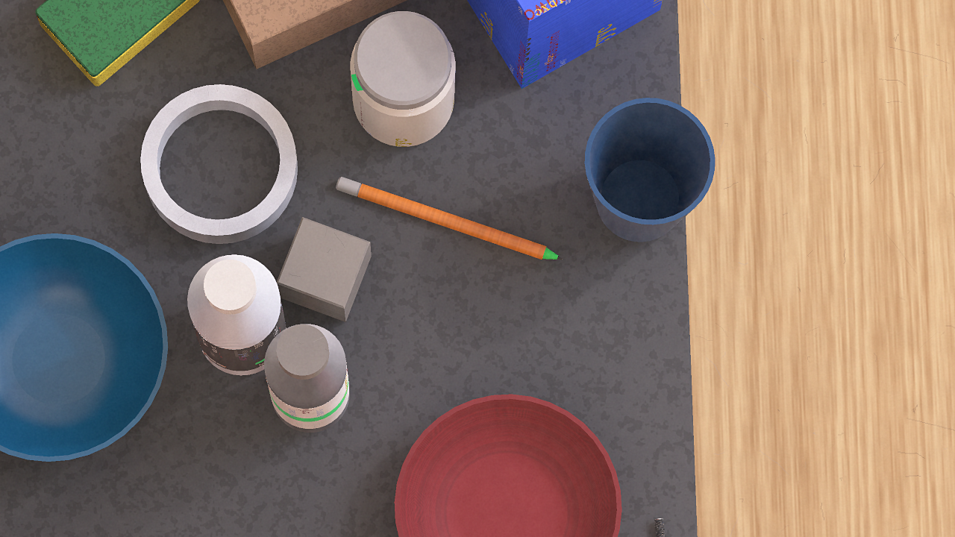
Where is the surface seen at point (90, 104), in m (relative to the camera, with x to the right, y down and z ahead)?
(-0.242, -0.103, 2.187)

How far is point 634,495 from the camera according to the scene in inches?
84.29

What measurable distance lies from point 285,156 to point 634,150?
0.709 feet

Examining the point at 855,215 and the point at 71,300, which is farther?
the point at 855,215

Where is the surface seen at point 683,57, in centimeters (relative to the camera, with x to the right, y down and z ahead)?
(17.4, -17.9, 296.3)

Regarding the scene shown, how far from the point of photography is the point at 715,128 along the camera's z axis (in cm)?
295.1

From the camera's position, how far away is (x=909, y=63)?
2.965m

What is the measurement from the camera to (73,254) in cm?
213.5

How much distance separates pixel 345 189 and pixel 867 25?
3.004ft

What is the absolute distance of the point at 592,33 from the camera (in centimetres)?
215.9

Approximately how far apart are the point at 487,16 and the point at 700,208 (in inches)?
31.40

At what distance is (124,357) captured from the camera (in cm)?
214.6

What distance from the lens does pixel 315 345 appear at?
6.587 feet

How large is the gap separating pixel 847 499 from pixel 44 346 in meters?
0.944

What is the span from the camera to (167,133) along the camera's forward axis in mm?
2171

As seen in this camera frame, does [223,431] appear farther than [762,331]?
No
